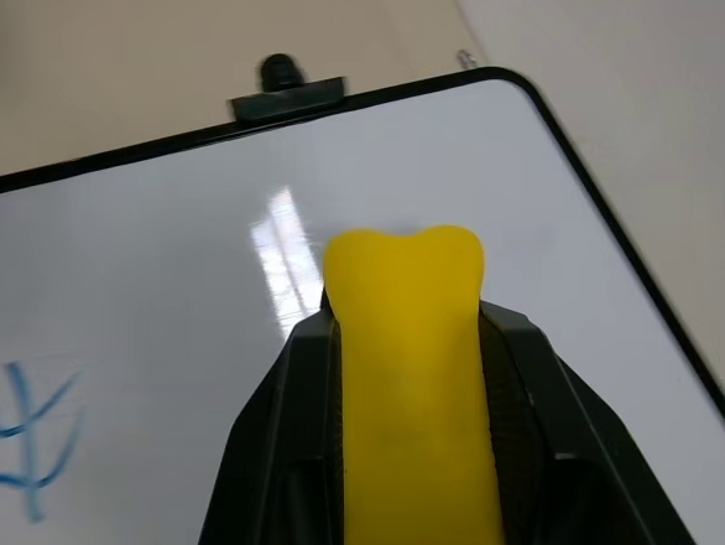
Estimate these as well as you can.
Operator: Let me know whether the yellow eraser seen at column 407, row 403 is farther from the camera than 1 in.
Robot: yes
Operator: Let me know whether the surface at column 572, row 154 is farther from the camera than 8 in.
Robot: no
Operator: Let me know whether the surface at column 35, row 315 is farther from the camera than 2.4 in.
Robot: yes
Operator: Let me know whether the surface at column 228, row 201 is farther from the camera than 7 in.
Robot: no
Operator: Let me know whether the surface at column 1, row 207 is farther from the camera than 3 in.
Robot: yes
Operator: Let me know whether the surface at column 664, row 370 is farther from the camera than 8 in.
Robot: no
